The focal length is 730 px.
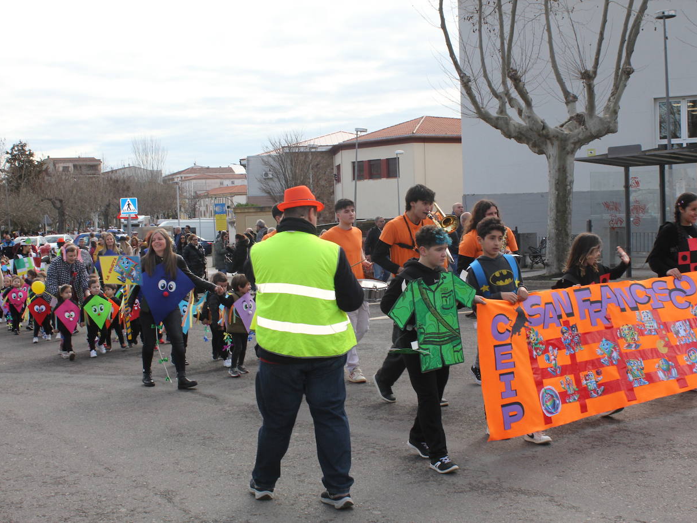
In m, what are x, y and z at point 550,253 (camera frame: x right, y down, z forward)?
(4.90, -0.19, 17.57)

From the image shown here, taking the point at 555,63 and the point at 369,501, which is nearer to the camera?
the point at 369,501

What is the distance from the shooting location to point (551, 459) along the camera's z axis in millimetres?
5062

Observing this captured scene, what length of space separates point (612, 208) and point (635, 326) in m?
13.4

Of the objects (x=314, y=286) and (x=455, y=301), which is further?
(x=455, y=301)

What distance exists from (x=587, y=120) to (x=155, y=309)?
1218cm

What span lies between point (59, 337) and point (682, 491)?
11.6 metres

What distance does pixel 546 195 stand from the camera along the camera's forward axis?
2731 centimetres

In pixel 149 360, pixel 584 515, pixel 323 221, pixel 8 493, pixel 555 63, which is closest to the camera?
pixel 584 515

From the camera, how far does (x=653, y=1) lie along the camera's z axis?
23795mm

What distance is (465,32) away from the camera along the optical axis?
28.3 metres

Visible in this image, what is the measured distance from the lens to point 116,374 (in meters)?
9.25

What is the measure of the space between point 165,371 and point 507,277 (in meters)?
5.01

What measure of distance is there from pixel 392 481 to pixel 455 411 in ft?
5.91

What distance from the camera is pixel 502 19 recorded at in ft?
55.4

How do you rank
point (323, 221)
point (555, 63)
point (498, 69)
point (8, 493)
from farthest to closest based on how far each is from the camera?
point (323, 221) > point (498, 69) > point (555, 63) > point (8, 493)

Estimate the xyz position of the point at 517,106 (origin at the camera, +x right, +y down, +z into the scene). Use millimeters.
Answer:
(4212, -3863, 18069)

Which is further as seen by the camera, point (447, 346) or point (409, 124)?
point (409, 124)

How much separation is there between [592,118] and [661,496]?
13.7 meters

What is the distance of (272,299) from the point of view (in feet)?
14.5

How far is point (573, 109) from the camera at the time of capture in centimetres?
1716

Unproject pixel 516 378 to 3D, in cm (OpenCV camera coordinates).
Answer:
(125, 87, 539)

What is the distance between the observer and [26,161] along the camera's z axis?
70.9 m
